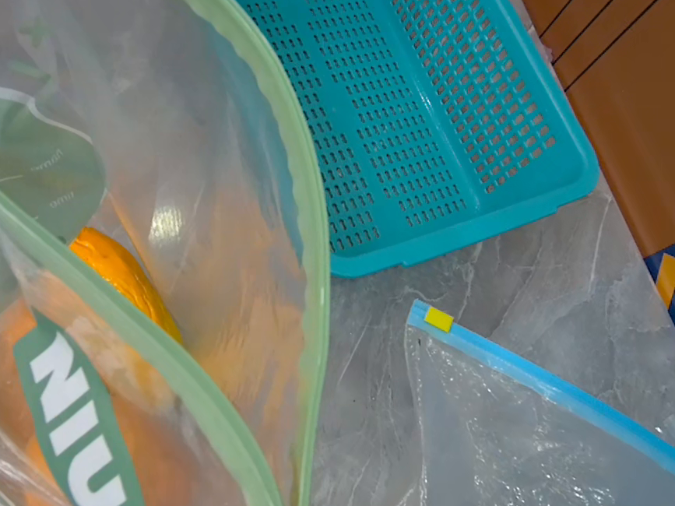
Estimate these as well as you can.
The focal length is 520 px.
**Question:** how far between pixel <591, 363> and pixel <348, 332>
[centimeters]
**Answer:** 23.6 cm

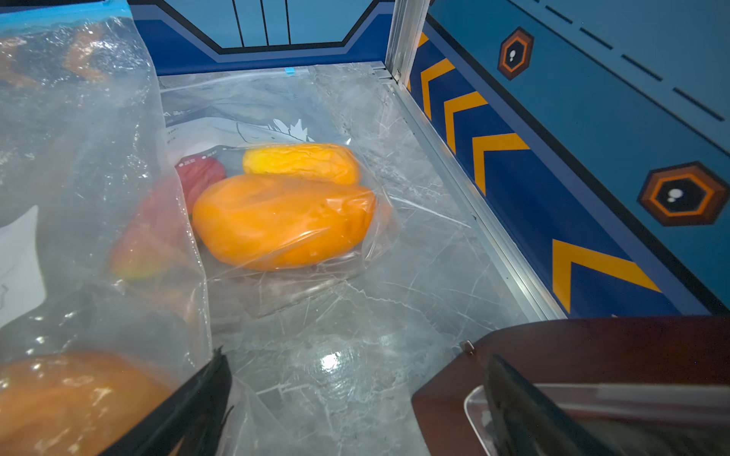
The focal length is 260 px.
**Question:** how far between pixel <249, 67> and pixel <308, 254>
[centimeters]
**Answer:** 37.6 cm

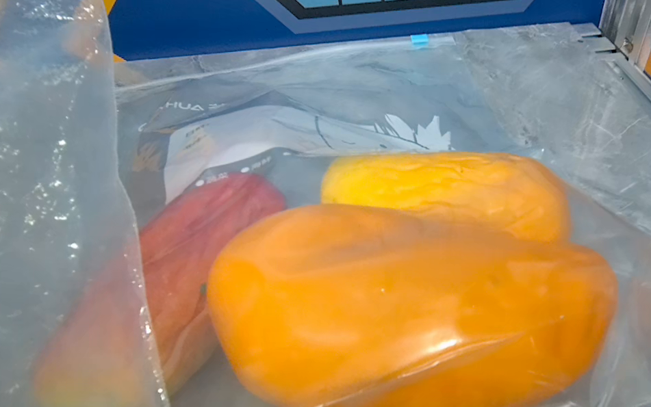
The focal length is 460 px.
**Question:** how far between pixel <185, 34> and pixel <449, 143>
[centimeters]
**Answer:** 26.7 cm

